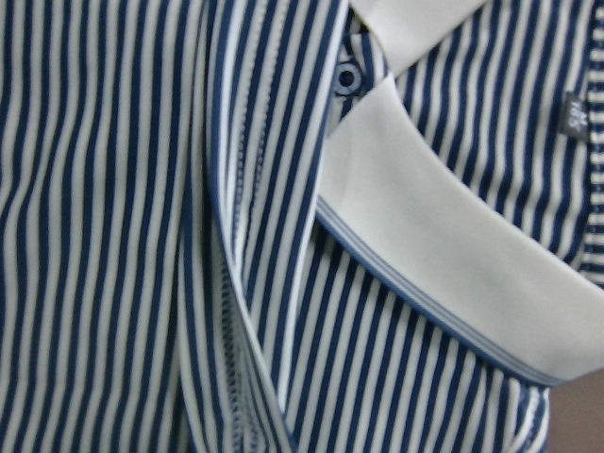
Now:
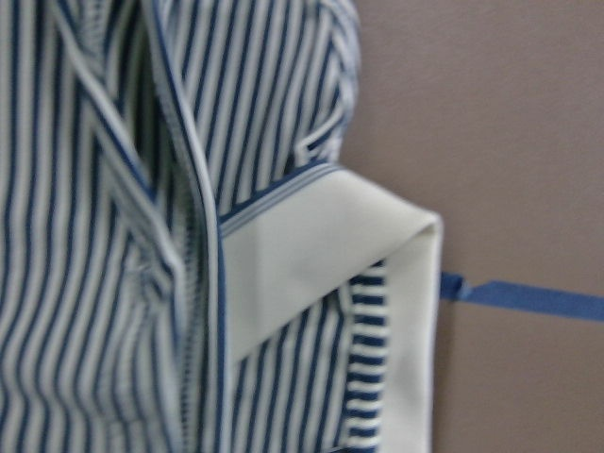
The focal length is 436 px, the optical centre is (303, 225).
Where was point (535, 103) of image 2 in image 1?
out of view
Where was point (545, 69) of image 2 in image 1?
out of view
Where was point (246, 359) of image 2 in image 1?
[479, 12]
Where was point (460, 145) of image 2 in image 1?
out of view
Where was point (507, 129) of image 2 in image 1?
out of view
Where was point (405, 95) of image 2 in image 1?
out of view
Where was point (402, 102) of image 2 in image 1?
out of view
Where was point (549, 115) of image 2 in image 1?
out of view
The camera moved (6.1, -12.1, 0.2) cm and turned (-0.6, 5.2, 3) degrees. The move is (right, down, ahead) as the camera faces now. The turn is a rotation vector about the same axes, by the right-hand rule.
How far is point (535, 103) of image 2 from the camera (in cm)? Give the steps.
In image 1: out of view, so can't triangulate
Depth ≈ 16.2 cm
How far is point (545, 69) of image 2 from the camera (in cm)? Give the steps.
In image 1: out of view, so can't triangulate
Depth ≈ 16.2 cm
